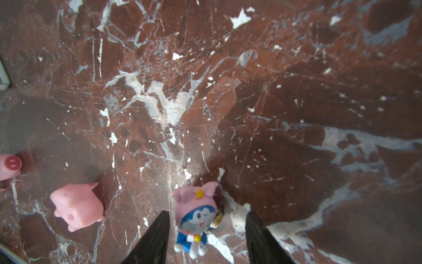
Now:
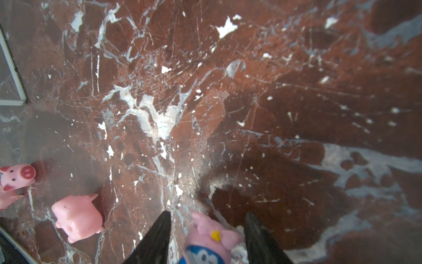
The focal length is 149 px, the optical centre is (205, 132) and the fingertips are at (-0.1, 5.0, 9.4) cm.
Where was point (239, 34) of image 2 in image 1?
[252, 25]
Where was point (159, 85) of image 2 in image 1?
[169, 72]
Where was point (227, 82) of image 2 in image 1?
[239, 70]
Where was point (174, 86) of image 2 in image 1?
[186, 73]
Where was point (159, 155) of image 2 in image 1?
[168, 141]
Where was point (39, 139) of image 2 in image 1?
[27, 127]
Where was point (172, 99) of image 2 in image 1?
[183, 85]
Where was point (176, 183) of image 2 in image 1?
[185, 168]
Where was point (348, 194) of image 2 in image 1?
[343, 170]
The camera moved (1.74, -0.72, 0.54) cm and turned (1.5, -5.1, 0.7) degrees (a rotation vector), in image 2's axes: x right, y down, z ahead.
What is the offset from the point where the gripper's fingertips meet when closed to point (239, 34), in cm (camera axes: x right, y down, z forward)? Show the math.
Same point in image 1: (252, 25)
Lens distortion: small
With the camera's turn undone = (252, 25) rotated by (-1.5, 5.1, -0.7) degrees = (265, 27)
Shift in x = 265 - 239 = 26 px
Pixels from centre = 265 - 205 = 60 px
Depth = (focal length * move right - pixels from centre * move ahead) / shift = (149 * 1.74 - 60 * 0.54) / 26 = (259.26 - 32.4) / 26 = 226.86 / 26 = 8.7 cm
Right of the camera ≈ 2.0 cm
Down from the camera ≈ -5.4 cm
From the fingertips = (right, down, depth) - fingertips = (2.0, -5.4, 8.7) - (-0.1, 5.0, 9.4) = (2.1, -10.4, -0.7) cm
Is that point where the fingertips would close? no
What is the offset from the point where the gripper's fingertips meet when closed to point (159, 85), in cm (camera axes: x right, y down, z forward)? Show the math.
Same point in image 1: (169, 72)
Lens distortion: small
With the camera's turn undone = (169, 72) rotated by (-1.5, 5.1, -0.7) degrees = (182, 78)
Shift in x = 182 - 159 = 23 px
Pixels from centre = 182 - 205 = -23 px
Depth = (focal length * move right - pixels from centre * move ahead) / shift = (149 * 1.74 - (-23) * 0.54) / 23 = (259.26 - (-12.42)) / 23 = 271.68 / 23 = 11.8 cm
Right of the camera ≈ -3.7 cm
Down from the camera ≈ -3.5 cm
From the fingertips = (right, down, depth) - fingertips = (-3.7, -3.5, 11.8) - (-0.1, 5.0, 9.4) = (-3.6, -8.5, 2.4) cm
Is that point where the fingertips would close? no
